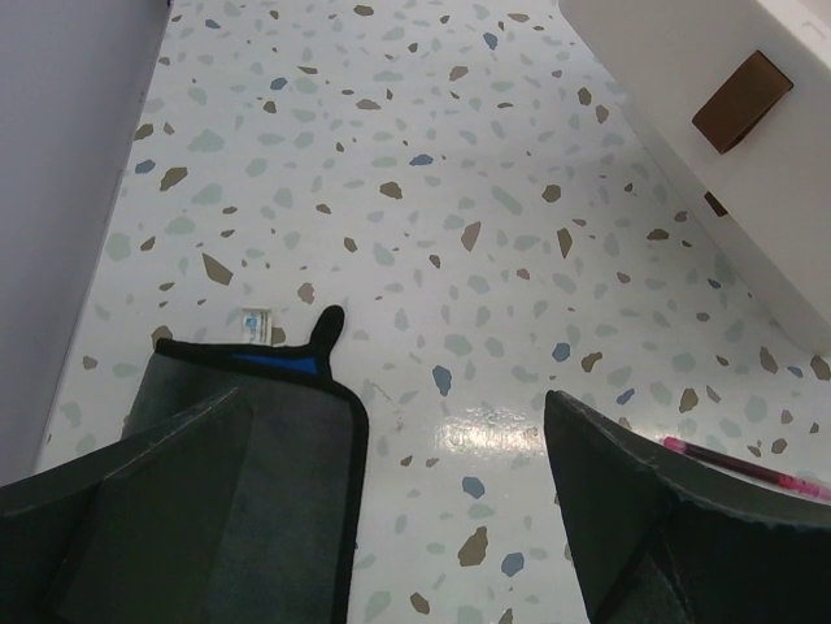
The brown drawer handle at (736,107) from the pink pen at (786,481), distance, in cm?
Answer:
Looks like 26.3 centimetres.
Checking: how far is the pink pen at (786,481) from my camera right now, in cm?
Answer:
The pink pen at (786,481) sits about 33.6 centimetres away.
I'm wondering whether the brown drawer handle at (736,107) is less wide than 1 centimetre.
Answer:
No
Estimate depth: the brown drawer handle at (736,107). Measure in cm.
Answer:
I'd say 20.4 centimetres.
